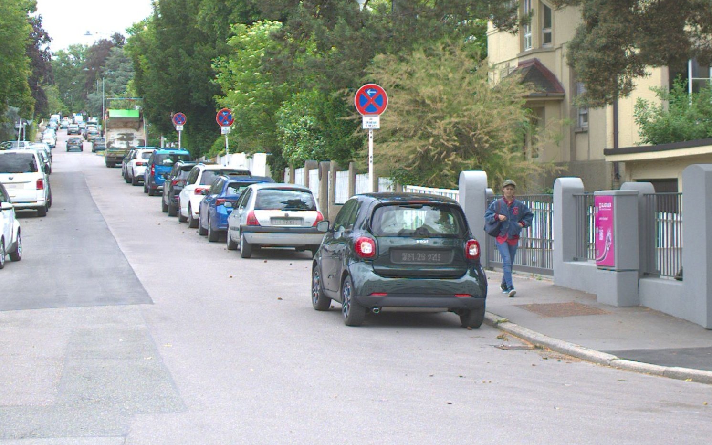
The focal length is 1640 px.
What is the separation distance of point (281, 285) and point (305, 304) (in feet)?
11.2

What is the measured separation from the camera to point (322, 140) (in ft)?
162

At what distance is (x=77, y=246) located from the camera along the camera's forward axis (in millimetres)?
34727

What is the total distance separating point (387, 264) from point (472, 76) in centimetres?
1744

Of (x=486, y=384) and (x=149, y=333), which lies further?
(x=149, y=333)

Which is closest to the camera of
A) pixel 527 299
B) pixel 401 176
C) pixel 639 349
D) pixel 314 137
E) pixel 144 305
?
pixel 639 349

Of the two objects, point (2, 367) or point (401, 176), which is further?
point (401, 176)

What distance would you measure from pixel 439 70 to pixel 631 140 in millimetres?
6730

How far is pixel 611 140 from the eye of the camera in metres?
40.2

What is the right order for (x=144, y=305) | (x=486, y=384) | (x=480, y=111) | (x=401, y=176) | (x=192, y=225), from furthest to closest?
1. (x=192, y=225)
2. (x=401, y=176)
3. (x=480, y=111)
4. (x=144, y=305)
5. (x=486, y=384)

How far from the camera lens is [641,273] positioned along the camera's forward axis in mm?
20148

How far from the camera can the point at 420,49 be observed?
37.1 metres

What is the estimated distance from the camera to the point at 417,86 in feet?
115

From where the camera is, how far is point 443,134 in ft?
114

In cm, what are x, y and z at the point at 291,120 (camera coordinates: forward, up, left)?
(5158, 321, 203)

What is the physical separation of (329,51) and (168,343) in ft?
89.0

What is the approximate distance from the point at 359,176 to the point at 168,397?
1144 inches

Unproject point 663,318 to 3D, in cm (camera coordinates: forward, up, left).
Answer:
(1948, -112, -364)

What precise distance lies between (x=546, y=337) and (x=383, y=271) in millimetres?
2009

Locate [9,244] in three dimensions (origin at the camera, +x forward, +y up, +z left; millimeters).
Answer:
(28189, -383, 5993)

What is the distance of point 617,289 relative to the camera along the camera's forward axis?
67.7ft

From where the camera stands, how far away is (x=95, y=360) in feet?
50.3

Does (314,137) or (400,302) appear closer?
(400,302)
